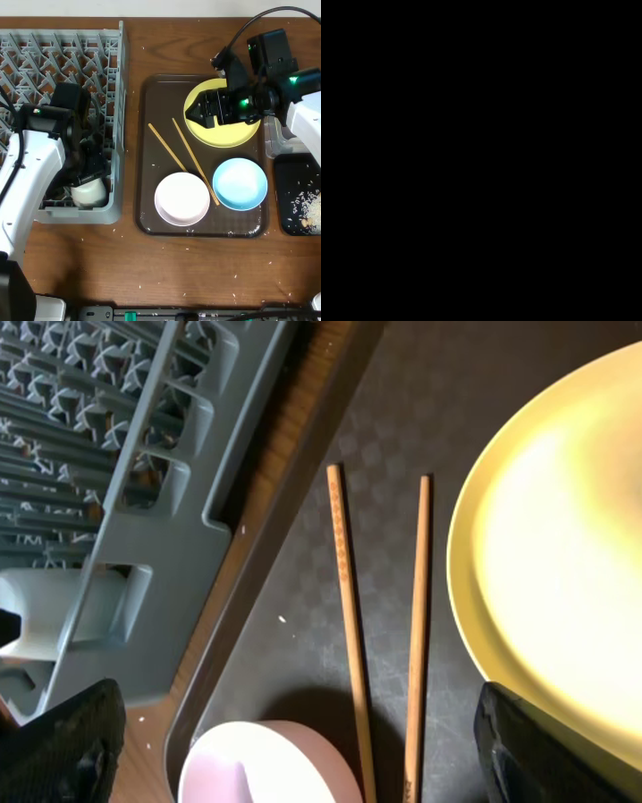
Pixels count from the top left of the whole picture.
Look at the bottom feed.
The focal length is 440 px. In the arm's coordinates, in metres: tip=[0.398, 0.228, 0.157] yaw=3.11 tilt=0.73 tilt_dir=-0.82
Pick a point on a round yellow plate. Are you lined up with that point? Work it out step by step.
Round yellow plate: at (619, 549)
Going straight down, the gripper lands at: (458, 643)
Offset right in the image ≈ 0.072 m
Offset up in the image ≈ 0.047 m
Image right, in the arm's axes = (cos(yaw), sin(yaw)) = (cos(3.11), sin(3.11)) = (-1.000, 0.032)
Image up, in the arm's axes = (-sin(yaw), cos(yaw)) = (-0.032, -1.000)
Move = offset right * image right + offset up * image up = 0.072 * (-1.000, 0.032) + 0.047 * (-0.032, -1.000) = (-0.074, -0.045) m
Goal = tip + move = (0.398, 0.228) + (-0.074, -0.045) = (0.324, 0.183) m
Length of the move = sqrt((-0.074)^2 + (-0.045)^2) = 0.087 m
Lined up (within 0.02 m)? 0.087 >= 0.02, so no
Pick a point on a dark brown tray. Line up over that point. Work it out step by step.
Dark brown tray: at (392, 401)
Going straight down, the gripper lands at: (458, 643)
Offset right in the image ≈ -0.035 m
Offset up in the image ≈ 0.139 m
Image right, in the arm's axes = (cos(yaw), sin(yaw)) = (cos(3.11), sin(3.11)) = (-1.000, 0.032)
Image up, in the arm's axes = (-sin(yaw), cos(yaw)) = (-0.032, -1.000)
Move = offset right * image right + offset up * image up = -0.035 * (-1.000, 0.032) + 0.139 * (-0.032, -1.000) = (0.031, -0.140) m
Goal = tip + move = (0.398, 0.228) + (0.031, -0.140) = (0.429, 0.088) m
Length of the move = sqrt(0.031^2 + (-0.140)^2) = 0.143 m
Lined up before the move (within 0.02 m)? 0.143 >= 0.02, so no
